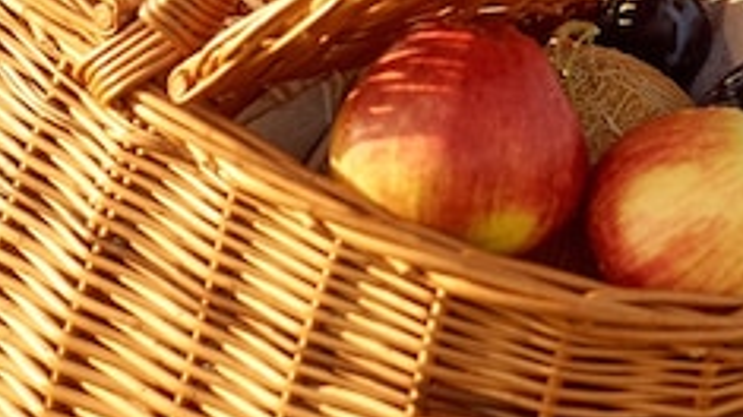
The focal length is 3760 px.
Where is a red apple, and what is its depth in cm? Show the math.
Location: (466, 137)
Edges: (355, 83), (583, 191)
Apparent size = √((583 - 355)² + (191 - 83)²) = 252 px
Physical size ≈ 7.8 cm
Depth = focal length · physical size / apparent size = 3760 · 7.8 / 252 = 116.4 cm
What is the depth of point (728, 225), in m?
1.159
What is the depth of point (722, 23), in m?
1.351
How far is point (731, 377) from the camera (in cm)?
115.9
